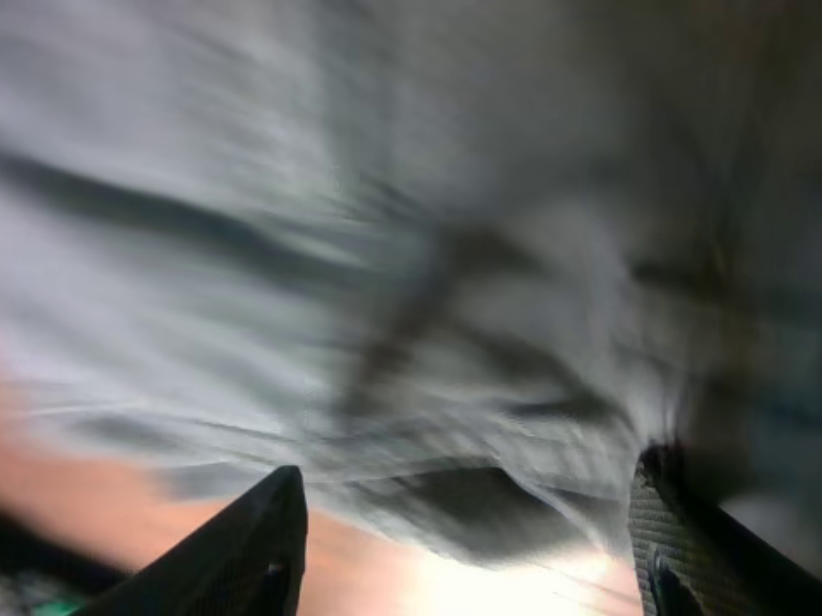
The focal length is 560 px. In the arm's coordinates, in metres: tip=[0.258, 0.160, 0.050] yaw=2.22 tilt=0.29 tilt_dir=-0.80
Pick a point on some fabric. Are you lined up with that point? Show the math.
Fabric: pixel (428, 248)
Going straight down, the gripper lands at: (501, 413)
Gap right in the picture ≈ -0.015 m
Gap up in the picture ≈ 0.034 m
Picture right, in the arm's axes = (cos(yaw), sin(yaw)) = (cos(2.22), sin(2.22)) = (-0.605, 0.797)
Picture up, in the arm's axes = (-sin(yaw), cos(yaw)) = (-0.797, -0.605)
Move = gap right * picture right + gap up * picture up = -0.015 * (-0.605, 0.797) + 0.034 * (-0.797, -0.605) = (-0.018, -0.033) m
Target = tip + move = (0.258, 0.160) + (-0.018, -0.033) = (0.240, 0.127) m
Distance to move = sqrt((-0.018)^2 + (-0.033)^2) = 0.038 m
Lined up (within 0.02 m)? 0.038 >= 0.02, so no
